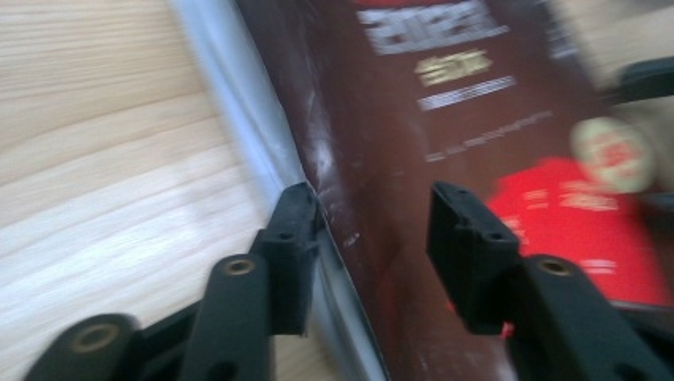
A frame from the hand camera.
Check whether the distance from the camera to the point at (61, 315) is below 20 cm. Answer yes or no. Yes.
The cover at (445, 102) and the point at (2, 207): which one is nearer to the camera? The point at (2, 207).
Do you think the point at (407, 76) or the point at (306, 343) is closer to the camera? The point at (306, 343).
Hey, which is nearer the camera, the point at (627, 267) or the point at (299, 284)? The point at (299, 284).
